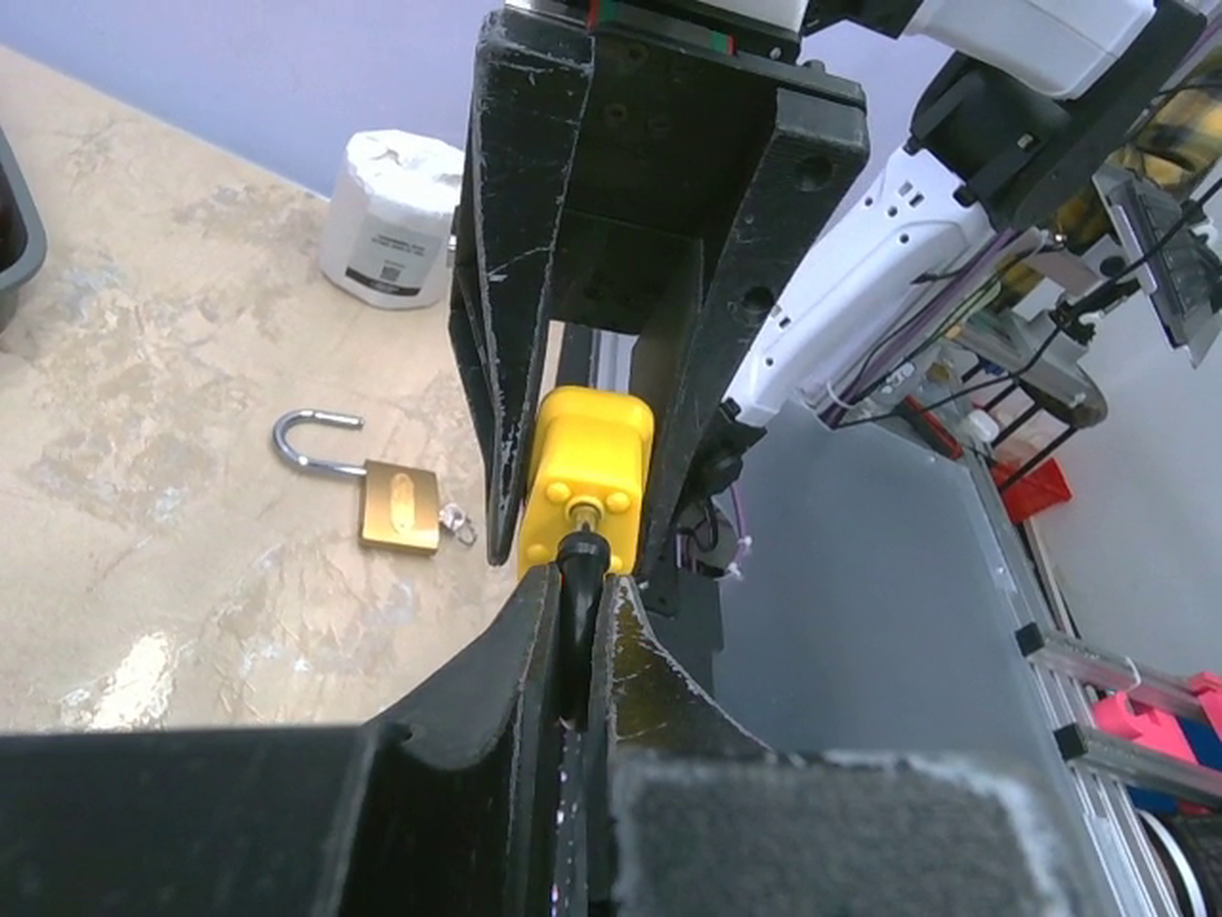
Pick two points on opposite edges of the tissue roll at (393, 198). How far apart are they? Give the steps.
Physical span ≈ 14.1 cm
Endpoints: (376, 306), (404, 132)
Span in pixels = √((404 - 376)² + (306 - 132)²) = 176 px
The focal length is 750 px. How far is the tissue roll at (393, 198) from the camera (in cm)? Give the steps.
Depth = focal length · physical span / span in pixels = 750 · 14.1 / 176 = 60.1 cm
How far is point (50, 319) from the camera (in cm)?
47.1
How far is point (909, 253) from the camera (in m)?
0.446
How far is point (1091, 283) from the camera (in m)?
0.832
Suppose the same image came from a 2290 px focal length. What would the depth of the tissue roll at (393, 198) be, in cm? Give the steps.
Depth = focal length · physical span / span in pixels = 2290 · 14.1 / 176 = 183.5 cm
